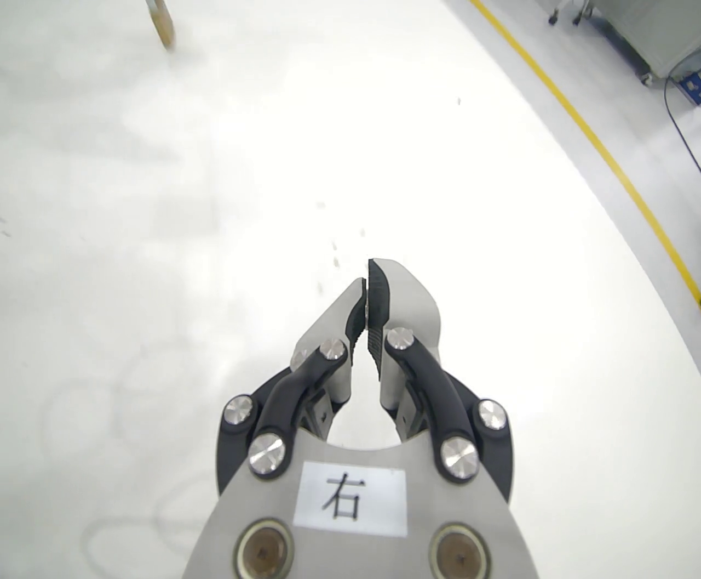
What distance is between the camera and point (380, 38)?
0.882ft

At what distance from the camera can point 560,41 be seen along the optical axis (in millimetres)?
1709

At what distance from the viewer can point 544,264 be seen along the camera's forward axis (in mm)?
223

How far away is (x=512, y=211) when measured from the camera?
23.3cm

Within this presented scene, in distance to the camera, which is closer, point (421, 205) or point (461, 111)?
point (421, 205)

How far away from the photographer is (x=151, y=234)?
0.188m

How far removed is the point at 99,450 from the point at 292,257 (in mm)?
181

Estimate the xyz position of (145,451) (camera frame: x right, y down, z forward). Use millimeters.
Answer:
(-135, 109, 155)

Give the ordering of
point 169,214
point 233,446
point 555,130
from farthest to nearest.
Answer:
point 555,130 → point 169,214 → point 233,446

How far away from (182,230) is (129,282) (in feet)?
0.172

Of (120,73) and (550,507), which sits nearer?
(550,507)

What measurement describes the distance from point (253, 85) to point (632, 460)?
463 mm

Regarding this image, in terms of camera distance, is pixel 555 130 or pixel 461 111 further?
pixel 555 130

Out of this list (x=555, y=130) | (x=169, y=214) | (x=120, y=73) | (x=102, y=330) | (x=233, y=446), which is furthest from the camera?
(x=555, y=130)

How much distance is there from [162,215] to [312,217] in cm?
11.6

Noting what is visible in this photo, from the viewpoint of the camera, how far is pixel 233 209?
20.0 centimetres

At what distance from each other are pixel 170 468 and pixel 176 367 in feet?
0.207

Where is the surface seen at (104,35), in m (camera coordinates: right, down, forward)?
(-0.269, -0.264, 0.232)

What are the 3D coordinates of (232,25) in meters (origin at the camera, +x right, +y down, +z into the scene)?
(-0.130, -0.271, 0.250)

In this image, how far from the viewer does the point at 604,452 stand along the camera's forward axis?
0.621ft

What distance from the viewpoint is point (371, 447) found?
0.562 feet

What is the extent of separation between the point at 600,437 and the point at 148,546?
33.1 cm

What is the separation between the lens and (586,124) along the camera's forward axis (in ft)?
4.811
